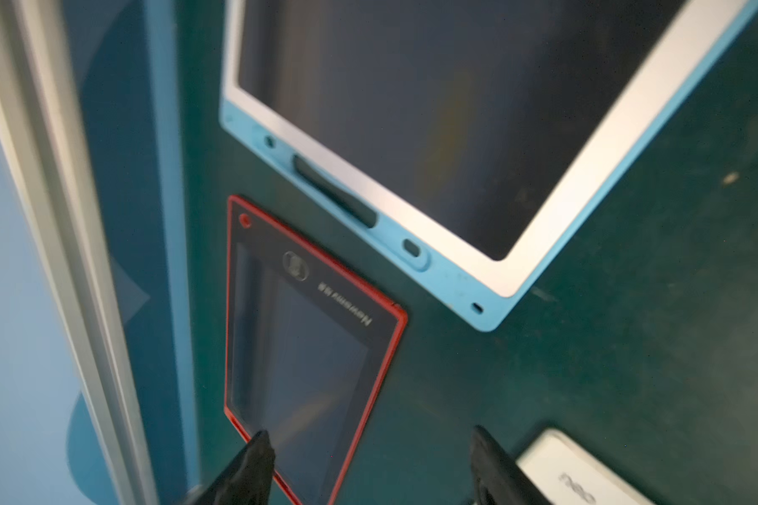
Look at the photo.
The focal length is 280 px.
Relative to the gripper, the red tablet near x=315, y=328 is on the left.
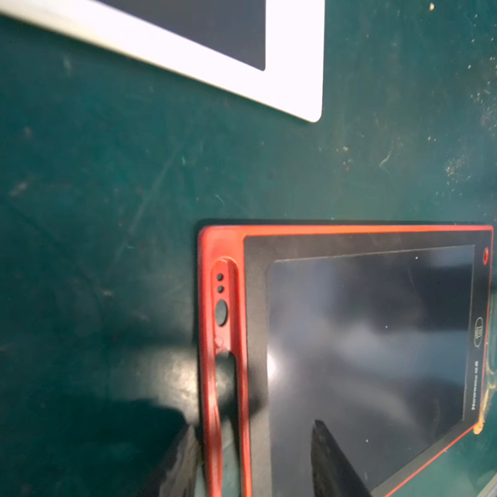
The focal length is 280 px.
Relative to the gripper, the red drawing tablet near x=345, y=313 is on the right.
